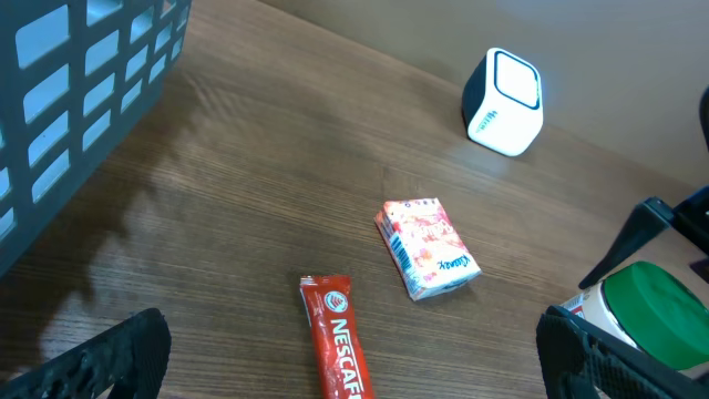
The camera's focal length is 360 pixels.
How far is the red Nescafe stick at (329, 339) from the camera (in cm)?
20.9
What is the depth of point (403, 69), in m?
0.546
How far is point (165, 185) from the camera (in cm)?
24.0
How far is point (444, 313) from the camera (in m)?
0.263
